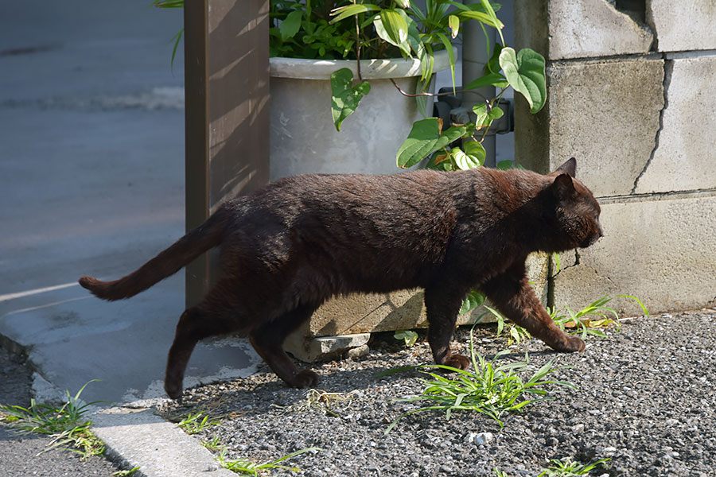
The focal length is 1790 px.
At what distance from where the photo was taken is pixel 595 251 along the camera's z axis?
8.41 meters

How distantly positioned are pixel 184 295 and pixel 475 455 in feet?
13.0

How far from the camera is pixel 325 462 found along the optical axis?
590 centimetres

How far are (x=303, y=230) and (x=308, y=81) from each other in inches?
45.9

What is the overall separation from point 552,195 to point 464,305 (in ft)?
3.67

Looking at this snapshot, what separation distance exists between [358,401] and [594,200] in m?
1.31

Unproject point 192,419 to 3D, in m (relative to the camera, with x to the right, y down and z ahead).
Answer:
(-0.62, 0.67, 6.63)

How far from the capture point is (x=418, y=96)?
7.87 meters

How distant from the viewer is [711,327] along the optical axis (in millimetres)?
8242

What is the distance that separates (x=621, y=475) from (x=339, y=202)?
1838mm

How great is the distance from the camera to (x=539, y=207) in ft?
23.4

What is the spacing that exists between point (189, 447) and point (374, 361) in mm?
1877

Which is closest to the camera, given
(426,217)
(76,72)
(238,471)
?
(238,471)

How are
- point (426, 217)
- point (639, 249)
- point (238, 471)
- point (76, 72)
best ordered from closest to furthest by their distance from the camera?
point (238, 471) → point (426, 217) → point (639, 249) → point (76, 72)

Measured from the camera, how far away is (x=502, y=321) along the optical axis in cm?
824

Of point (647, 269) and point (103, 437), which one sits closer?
point (103, 437)

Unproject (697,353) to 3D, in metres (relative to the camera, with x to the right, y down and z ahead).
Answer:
(1.42, 0.48, 7.50)

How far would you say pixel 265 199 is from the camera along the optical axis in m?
6.84

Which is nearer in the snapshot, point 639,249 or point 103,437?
point 103,437

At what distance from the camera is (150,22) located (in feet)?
90.3

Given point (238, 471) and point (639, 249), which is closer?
point (238, 471)

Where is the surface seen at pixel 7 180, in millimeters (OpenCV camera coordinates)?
(-2663, -444, 13594)

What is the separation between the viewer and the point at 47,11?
1189 inches
